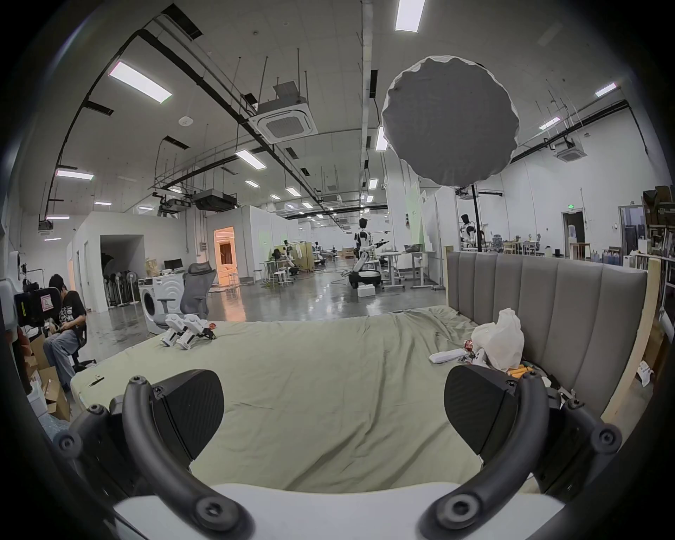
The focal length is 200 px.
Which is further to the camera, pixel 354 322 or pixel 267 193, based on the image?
pixel 267 193

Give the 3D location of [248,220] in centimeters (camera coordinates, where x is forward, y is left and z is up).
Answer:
(690.3, 338.4, 189.4)

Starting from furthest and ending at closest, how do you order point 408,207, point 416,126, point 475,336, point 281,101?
point 408,207, point 281,101, point 416,126, point 475,336

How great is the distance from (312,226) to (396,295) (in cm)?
527.3

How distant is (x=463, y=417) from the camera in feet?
0.21

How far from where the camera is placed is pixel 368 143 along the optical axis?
6057 mm

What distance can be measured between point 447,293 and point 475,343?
1.947 ft

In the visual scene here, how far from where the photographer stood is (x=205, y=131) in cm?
432.2

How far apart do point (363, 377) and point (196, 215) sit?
851.0 cm

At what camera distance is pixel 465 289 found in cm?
91.1

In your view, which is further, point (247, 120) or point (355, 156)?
point (355, 156)

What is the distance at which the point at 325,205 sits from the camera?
307.62 inches

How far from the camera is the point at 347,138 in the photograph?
6.12 meters

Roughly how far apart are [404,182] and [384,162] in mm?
949

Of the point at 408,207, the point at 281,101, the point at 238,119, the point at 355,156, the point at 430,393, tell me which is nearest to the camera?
the point at 430,393

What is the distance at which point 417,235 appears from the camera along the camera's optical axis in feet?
12.66

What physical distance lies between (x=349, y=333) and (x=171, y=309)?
217.3 cm

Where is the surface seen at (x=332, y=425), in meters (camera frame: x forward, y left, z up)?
(0.404, 0.015, -0.389)

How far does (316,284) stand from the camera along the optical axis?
5.51 meters

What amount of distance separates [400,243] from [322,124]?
460.0cm

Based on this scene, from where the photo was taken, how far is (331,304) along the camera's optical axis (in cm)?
346.4

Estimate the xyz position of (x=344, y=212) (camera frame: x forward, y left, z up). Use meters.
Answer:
(7.410, -0.245, 2.211)

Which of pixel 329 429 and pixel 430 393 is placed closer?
pixel 329 429
